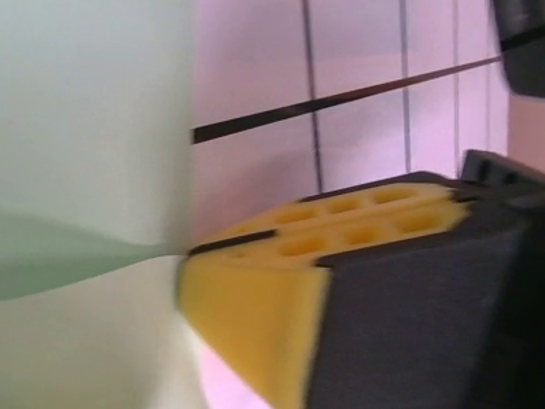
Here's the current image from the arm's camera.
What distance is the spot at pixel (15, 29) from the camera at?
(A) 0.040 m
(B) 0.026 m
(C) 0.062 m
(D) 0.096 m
D
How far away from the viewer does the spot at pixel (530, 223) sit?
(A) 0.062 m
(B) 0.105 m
B
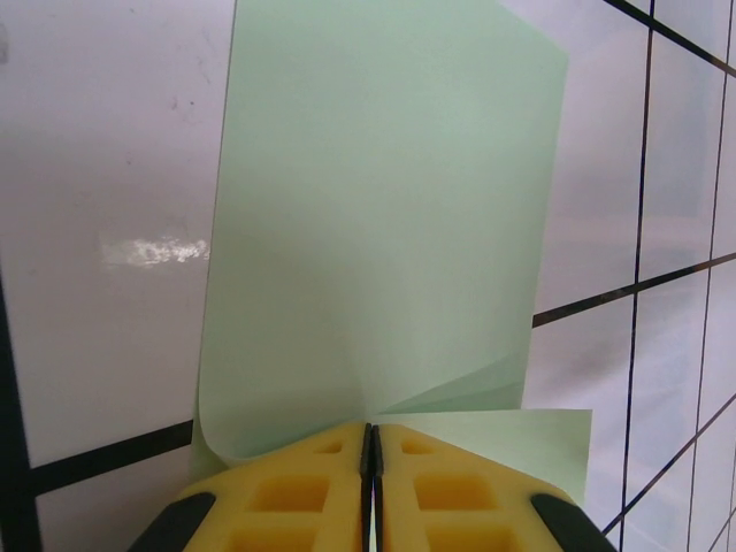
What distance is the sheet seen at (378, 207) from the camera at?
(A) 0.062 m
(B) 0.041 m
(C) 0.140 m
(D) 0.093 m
D
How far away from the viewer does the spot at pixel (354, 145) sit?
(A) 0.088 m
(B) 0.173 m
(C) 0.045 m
A
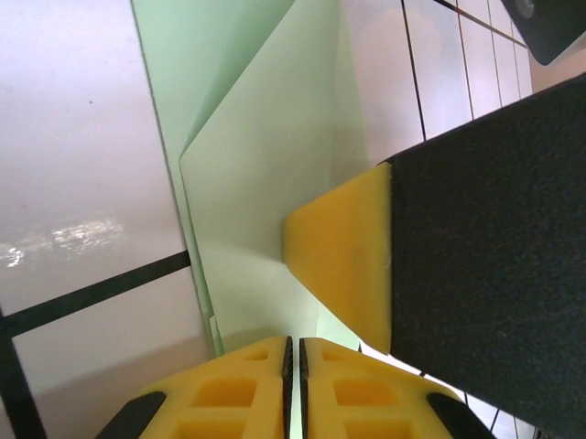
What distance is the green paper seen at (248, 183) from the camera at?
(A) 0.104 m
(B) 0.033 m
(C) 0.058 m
A
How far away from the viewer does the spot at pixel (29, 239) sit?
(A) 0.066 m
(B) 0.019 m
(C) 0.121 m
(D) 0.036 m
A
